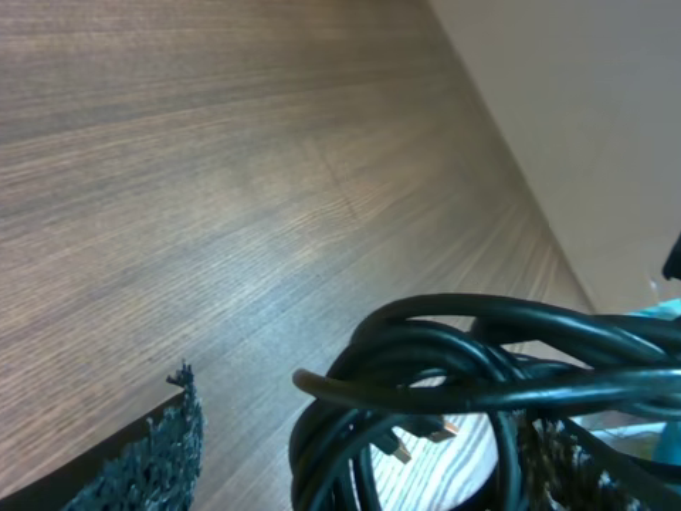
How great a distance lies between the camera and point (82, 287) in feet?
0.884

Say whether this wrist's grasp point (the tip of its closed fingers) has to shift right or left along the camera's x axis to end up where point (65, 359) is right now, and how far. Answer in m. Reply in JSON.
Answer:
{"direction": "left", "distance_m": 0.150}

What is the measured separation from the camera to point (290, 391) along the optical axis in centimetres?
33.8

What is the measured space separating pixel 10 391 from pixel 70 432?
0.035m

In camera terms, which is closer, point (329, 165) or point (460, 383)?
point (460, 383)

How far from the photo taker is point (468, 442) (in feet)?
1.503

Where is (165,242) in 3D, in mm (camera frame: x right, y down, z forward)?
(-116, -9, 312)

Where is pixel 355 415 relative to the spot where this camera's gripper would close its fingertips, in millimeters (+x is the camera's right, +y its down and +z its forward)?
(-1, 5, 17)

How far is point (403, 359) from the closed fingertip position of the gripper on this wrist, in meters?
0.021

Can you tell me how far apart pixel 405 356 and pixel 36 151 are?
0.882ft

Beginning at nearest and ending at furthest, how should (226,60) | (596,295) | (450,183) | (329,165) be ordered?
(226,60)
(329,165)
(450,183)
(596,295)

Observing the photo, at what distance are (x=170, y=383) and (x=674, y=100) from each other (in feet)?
2.491

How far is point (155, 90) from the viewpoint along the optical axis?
0.347 m

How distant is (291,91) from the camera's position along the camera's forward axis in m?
0.451

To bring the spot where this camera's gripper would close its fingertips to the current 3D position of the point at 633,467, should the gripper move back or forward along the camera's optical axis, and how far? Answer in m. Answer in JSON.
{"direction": "back", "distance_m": 0.030}

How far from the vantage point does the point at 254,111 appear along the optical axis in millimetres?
408

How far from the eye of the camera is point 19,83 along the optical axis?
0.284 metres

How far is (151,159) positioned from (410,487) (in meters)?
0.329

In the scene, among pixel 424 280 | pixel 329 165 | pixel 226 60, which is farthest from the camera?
pixel 424 280

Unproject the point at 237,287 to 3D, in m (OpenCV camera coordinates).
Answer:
(-0.074, 0.023, 0.338)

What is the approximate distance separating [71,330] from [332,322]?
0.192m

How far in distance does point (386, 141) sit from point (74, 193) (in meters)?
0.344

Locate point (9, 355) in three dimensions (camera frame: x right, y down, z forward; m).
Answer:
(-0.164, 0.050, 0.237)

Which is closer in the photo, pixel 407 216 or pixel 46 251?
pixel 46 251

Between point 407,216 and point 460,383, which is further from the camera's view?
point 407,216

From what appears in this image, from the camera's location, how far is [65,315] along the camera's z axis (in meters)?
0.259

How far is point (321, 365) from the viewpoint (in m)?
0.366
